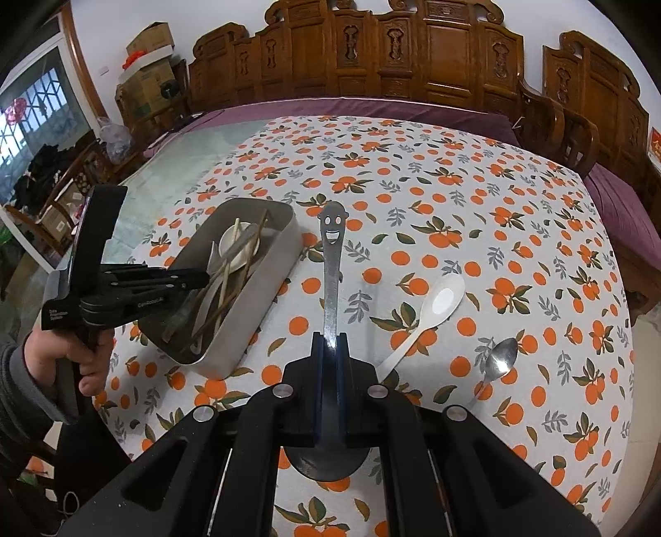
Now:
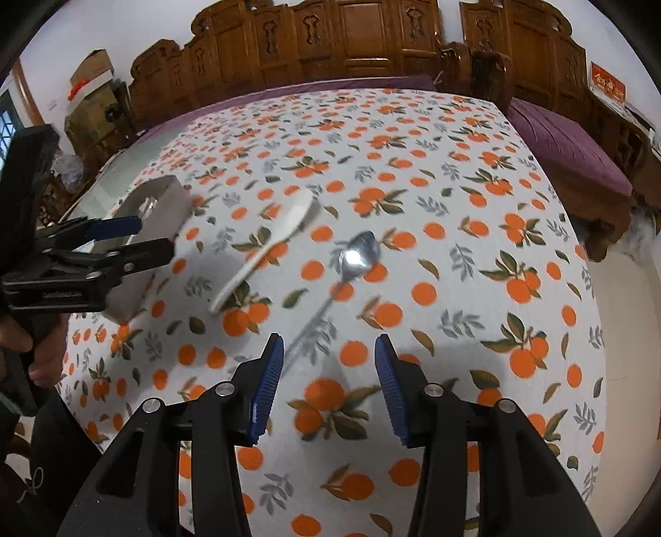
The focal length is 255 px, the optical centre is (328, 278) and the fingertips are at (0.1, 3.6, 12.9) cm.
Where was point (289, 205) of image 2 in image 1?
[432, 282]
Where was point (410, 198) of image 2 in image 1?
[533, 296]
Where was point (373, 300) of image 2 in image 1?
[505, 400]
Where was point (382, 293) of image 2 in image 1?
[512, 394]
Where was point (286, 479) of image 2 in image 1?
out of view
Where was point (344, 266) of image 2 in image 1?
[489, 368]
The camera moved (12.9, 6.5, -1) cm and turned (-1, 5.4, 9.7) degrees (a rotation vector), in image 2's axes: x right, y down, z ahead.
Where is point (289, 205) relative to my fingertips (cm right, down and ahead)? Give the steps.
Same point in image 1: (432, 282)
Lens distortion: too large to triangulate
Estimated depth ≈ 25.8 cm
Right of the camera ≈ -4.2 cm
Down from the camera ≈ -7.7 cm
From the fingertips = (right, down, depth) - fingertips = (-4.2, -7.7, 25.8) - (0.1, 3.6, 12.9) = (-4.3, -11.3, 12.9) cm
Would closing now pinch that exact spot? no
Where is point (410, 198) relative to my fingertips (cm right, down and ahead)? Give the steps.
Same point in image 1: (533, 296)
Lens distortion: too large to triangulate
Estimated depth ≈ 25.6 cm
Right of the camera ≈ 8.8 cm
Down from the camera ≈ -8.7 cm
From the fingertips = (right, down, depth) - fingertips = (8.8, -8.7, 25.6) - (0.1, 3.6, 12.9) = (8.7, -12.3, 12.7) cm
Would closing now pinch that exact spot? no
